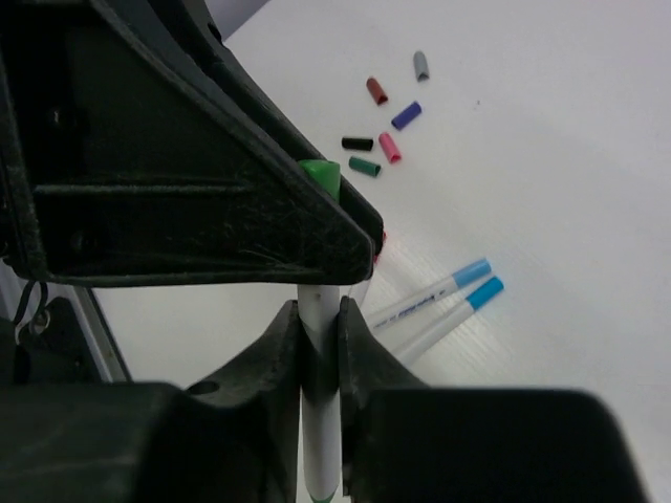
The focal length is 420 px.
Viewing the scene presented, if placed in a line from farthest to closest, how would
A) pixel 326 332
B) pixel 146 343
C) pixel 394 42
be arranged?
pixel 394 42 > pixel 146 343 > pixel 326 332

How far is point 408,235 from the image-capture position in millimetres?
362

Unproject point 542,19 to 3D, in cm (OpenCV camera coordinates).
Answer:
(19.7, -22.6, 39.4)

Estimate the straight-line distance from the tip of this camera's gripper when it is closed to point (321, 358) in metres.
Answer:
0.022

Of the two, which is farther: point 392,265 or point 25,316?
point 25,316

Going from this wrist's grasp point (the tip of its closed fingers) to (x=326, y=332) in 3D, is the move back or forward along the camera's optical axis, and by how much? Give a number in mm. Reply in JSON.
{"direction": "back", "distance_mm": 20}

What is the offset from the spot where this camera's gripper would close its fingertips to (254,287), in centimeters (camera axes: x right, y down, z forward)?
(-7.4, 1.2, 24.6)

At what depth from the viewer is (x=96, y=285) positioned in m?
0.100

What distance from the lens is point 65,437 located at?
32 millimetres

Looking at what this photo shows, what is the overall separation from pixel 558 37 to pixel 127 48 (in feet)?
1.371

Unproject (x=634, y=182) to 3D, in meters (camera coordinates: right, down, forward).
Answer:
(0.230, -0.056, 0.317)

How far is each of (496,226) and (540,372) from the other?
0.386 feet

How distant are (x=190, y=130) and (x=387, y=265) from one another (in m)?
0.278

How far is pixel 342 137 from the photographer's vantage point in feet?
1.347

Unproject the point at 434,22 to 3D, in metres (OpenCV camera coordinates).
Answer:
(0.103, -0.246, 0.435)

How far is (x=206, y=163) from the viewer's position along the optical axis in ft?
0.317

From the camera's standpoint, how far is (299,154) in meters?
0.116

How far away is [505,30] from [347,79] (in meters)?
0.163

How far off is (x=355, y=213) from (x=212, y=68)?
5.6cm

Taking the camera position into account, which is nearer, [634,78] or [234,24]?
[634,78]

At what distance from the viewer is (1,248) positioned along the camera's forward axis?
0.098 meters

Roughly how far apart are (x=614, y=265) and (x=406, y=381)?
0.964ft

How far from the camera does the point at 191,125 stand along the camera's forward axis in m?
0.094

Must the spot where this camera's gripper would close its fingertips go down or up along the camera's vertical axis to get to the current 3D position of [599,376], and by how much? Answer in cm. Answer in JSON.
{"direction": "down", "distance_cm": 6.5}

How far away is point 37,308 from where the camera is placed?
0.473 m

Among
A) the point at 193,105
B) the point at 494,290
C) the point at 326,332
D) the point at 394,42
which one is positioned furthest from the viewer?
the point at 394,42

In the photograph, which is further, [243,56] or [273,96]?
[243,56]
